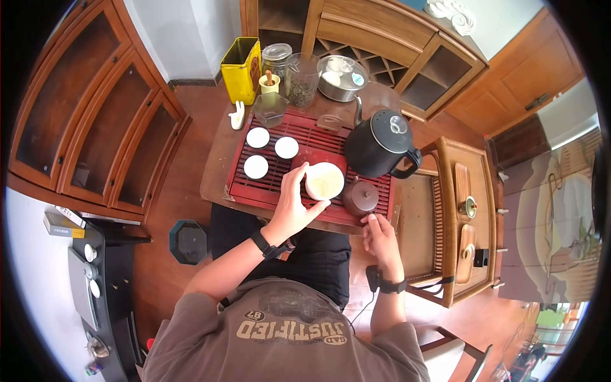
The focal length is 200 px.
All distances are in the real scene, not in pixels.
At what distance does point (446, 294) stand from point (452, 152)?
0.58m

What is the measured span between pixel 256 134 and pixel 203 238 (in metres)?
0.67

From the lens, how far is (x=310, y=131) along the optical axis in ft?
1.67

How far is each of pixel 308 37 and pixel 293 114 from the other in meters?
0.75

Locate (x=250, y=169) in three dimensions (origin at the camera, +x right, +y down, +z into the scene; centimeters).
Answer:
(-12.8, -5.2, 41.9)

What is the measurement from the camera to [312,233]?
2.134 ft

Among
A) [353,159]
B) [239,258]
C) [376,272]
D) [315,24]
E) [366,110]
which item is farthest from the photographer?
[315,24]

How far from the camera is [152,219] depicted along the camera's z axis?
100.4 centimetres

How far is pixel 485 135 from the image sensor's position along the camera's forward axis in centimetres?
162.5

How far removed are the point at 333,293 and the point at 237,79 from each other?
67.4 centimetres

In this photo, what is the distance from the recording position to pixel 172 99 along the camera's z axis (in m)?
0.92

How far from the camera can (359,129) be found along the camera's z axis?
43.7 centimetres

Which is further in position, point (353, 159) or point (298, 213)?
point (353, 159)

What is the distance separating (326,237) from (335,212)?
17.9 centimetres

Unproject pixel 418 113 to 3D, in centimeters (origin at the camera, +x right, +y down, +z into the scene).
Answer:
(84.6, -60.8, 123.9)

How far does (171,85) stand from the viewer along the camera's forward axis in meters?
1.23

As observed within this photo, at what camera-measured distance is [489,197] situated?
66.4 centimetres

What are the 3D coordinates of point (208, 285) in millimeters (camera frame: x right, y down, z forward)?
(-201, 187, 329)

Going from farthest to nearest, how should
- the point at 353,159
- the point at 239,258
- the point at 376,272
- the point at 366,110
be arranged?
1. the point at 366,110
2. the point at 353,159
3. the point at 376,272
4. the point at 239,258

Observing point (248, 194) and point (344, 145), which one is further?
point (344, 145)

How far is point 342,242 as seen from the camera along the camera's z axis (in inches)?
24.44

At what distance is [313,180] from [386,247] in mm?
226

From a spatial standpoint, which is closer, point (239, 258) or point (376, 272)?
point (239, 258)
